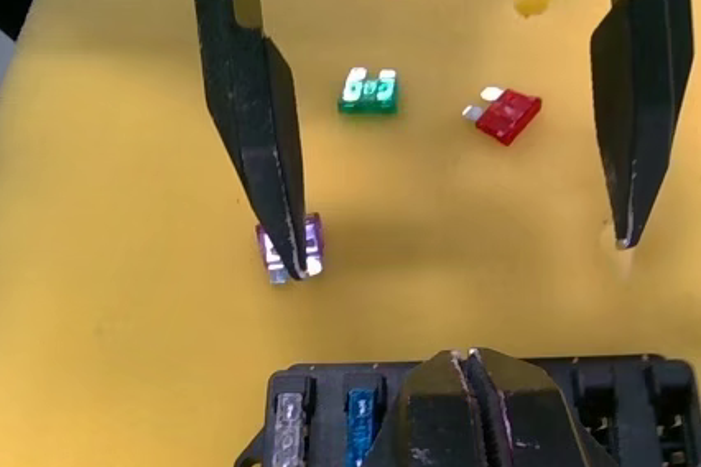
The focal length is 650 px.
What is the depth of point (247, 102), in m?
0.134
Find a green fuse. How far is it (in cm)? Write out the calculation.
Position in the image: (369, 89)
Endpoints: (343, 91), (399, 91)
Apparent span = 399 - 343 = 56 px
Real span ≈ 1.8 cm
Depth = focal length · real span / apparent span = 650 · 1.8 / 56 = 20.9 cm
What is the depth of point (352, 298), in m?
0.176
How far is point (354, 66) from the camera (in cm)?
21.3
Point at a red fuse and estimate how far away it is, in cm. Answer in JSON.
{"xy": [507, 115], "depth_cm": 19.6}
